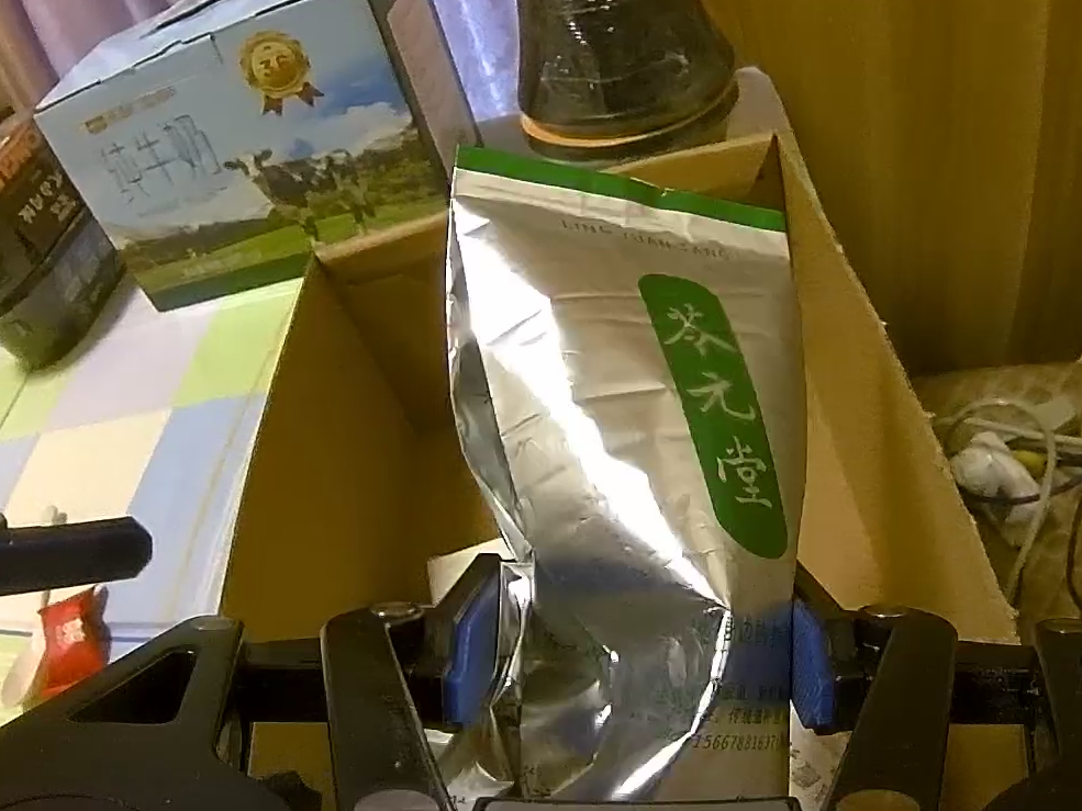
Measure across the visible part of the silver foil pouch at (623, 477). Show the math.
Real size: about 5.1 cm
Opposite edges: (476, 477), (803, 477)
Apparent size = 803 - 476 = 327 px
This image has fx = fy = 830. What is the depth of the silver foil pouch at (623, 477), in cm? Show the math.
Depth = focal length * real size / apparent size = 830 * 5.1 / 327 = 12.9 cm
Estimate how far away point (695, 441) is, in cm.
11.9
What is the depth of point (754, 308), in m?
0.135
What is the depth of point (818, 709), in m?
0.096
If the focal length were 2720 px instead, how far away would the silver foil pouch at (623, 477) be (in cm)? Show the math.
Depth = focal length * real size / apparent size = 2720 * 5.1 / 327 = 42.4 cm
